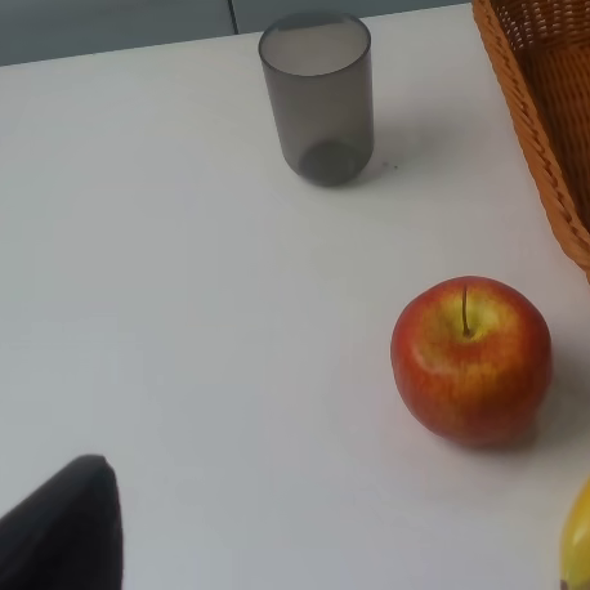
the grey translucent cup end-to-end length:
112 mm
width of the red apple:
79 mm
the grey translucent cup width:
66 mm
